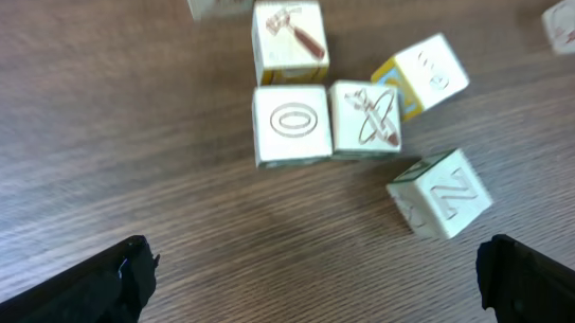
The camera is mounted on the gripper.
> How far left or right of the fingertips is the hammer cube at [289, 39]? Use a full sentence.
The left/right gap between the gripper fingers and the hammer cube at [289, 39] measures 1.3 cm to the left.
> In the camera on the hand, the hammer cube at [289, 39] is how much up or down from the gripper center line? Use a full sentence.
According to the wrist camera, the hammer cube at [289, 39] sits relative to the claw's center line at 4.3 cm up.
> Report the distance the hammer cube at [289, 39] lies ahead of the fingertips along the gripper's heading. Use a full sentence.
The forward distance from the fingertips along the tool axis to the hammer cube at [289, 39] is 8.4 cm.
